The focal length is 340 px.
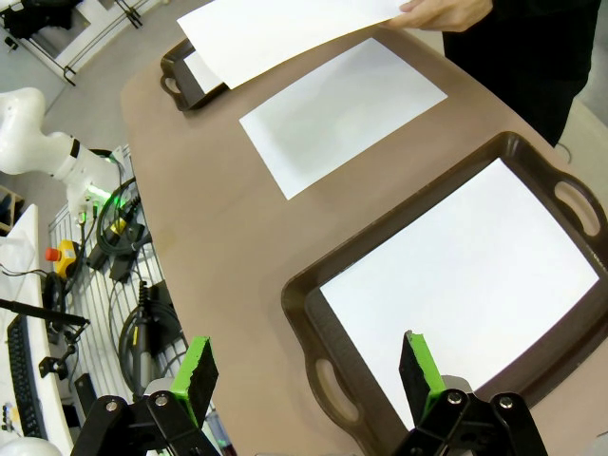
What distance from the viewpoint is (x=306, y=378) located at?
1.332 feet

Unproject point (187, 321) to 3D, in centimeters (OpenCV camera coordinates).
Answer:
(-17.9, 12.6, 49.0)

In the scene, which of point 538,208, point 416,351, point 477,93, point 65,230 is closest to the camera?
point 416,351

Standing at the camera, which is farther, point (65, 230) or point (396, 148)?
point (65, 230)

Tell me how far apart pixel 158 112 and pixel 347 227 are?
0.542 meters

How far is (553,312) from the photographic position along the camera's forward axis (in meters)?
0.323

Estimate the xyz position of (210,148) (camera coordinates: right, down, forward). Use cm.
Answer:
(-17.4, -16.3, 59.7)

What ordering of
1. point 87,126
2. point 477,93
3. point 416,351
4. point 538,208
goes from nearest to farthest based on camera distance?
point 416,351 < point 538,208 < point 477,93 < point 87,126

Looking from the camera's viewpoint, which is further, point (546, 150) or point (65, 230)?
point (65, 230)

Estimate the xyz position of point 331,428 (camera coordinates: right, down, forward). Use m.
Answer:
(0.031, 0.233, 0.374)

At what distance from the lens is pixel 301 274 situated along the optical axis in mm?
421

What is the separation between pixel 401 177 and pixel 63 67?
4.813 meters

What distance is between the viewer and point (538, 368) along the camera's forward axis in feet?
1.013

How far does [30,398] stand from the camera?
638 mm

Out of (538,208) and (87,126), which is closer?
(538,208)

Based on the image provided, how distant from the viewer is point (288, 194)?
0.505 metres

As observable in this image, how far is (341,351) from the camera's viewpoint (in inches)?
15.62

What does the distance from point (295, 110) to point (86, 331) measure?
2.459 ft

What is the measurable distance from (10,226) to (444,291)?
345.3cm

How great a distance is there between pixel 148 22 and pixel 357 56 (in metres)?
3.802

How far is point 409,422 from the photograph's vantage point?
0.342 meters

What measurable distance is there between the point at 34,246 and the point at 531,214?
1292mm

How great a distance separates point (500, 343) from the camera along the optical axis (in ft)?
1.106
